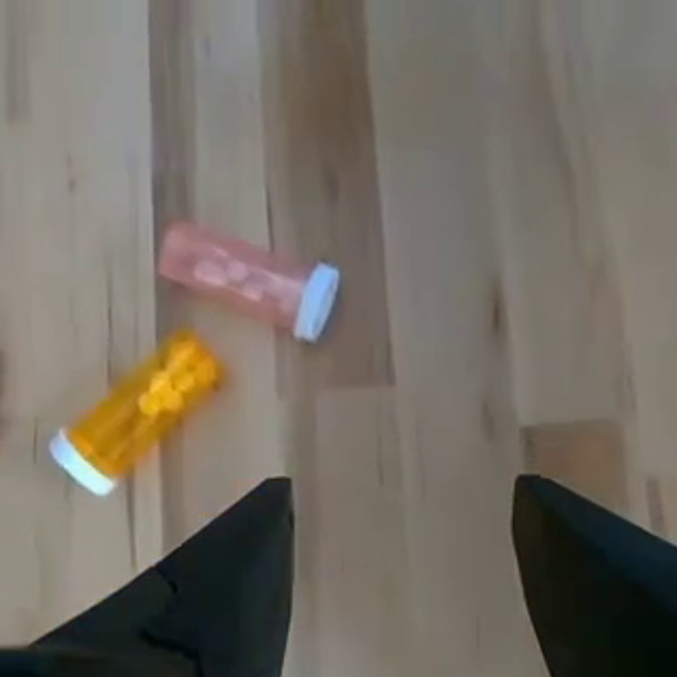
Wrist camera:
<question>Could a parallel gripper set to 0.058 m close around the orange bottle at 142,411? Write 1 for yes and 0 for no.</question>
<answer>1</answer>
<question>What is the distance between the camera and the pink bottle at 246,276? Round it.</question>
<answer>about 0.25 m</answer>
<question>Please tell me how long the orange bottle at 142,411 is. Round it.</question>
<answer>about 0.06 m</answer>
<question>How far do you reckon the orange bottle at 142,411 is from the pink bottle at 246,276? Round it.</question>
<answer>about 0.06 m</answer>
<question>How far away from the viewer does the orange bottle at 142,411 sit? Round it.</question>
<answer>about 0.24 m</answer>
